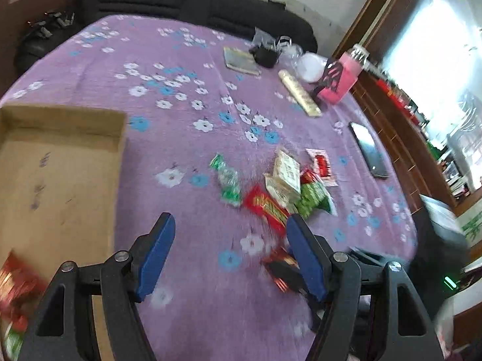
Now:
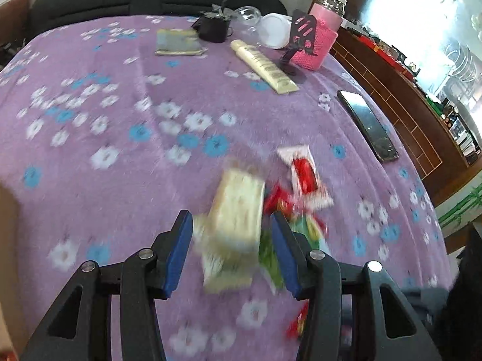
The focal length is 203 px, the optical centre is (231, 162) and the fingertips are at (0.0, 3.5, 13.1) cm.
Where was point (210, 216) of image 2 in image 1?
[275, 169]
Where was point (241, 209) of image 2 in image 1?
[290, 171]
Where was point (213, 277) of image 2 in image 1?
[276, 197]
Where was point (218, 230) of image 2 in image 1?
[280, 175]
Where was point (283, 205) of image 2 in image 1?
[309, 176]
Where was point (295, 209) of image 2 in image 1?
[316, 180]
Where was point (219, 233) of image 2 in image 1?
[281, 176]
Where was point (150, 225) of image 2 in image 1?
[236, 170]
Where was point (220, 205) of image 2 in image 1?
[280, 165]
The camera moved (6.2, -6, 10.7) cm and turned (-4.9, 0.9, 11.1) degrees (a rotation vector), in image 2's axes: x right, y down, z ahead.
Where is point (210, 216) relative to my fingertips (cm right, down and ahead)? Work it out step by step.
In image 1: (275, 169)
Lens distortion: small
With the camera's turn undone = (275, 169) rotated by (4.9, -0.9, -11.1) degrees = (271, 143)
Parallax in y = 143 − 216 = -73 px
Pixels from centre = 143 − 162 = -19 px
Depth = (focal length × move down − pixels from centre × move ahead) / parallax = (203 × (-6) − (-19) × 10.7) / (-73) = (-1218 − (-203.3)) / (-73) = -1014.7 / (-73) = 13.9 cm
Right of the camera = (x − centre x) × depth / focal length = (210 − 231) × 13.9 / 203 = -1.4 cm
Down from the camera = (y − centre y) × depth / focal length = (216 − 162) × 13.9 / 203 = 3.7 cm
Offset = (right, down, depth) − fingertips = (-1.4, 3.7, 13.9) − (0.0, 3.5, 13.1) = (-1.4, 0.2, 0.8) cm
Between the fingers? maybe
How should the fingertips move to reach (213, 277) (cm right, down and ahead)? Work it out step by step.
In image 1: (276, 197)
Lens distortion: too large to triangulate
Depth ≈ 12.1 cm
Right of the camera ≈ -1.2 cm
Down from the camera ≈ 7.8 cm
Offset = (right, down, depth) − fingertips = (-1.2, 7.8, 12.1) − (0.0, 3.5, 13.1) = (-1.2, 4.3, -1.0) cm
Between the fingers? no
